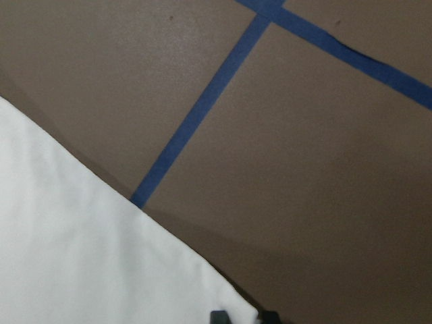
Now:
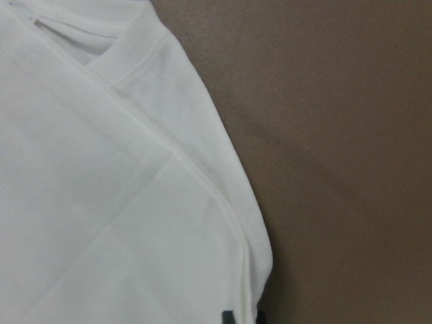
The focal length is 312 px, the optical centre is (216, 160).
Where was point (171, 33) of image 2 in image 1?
out of view
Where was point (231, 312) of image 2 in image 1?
moved
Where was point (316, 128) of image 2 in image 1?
out of view
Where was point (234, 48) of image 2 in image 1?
out of view
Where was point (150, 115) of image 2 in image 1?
out of view
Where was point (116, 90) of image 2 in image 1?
out of view
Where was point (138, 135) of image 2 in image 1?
out of view
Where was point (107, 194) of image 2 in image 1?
out of view
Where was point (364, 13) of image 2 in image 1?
out of view
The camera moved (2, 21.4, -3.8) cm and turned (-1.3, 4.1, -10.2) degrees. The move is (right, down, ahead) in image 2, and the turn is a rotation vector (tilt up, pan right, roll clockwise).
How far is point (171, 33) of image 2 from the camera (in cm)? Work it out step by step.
Match in image 1: out of view, so can't triangulate
Estimated depth ≈ 19.8 cm
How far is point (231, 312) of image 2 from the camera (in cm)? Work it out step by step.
Match in image 1: it moved, so can't triangulate
Estimated depth ≈ 15.2 cm
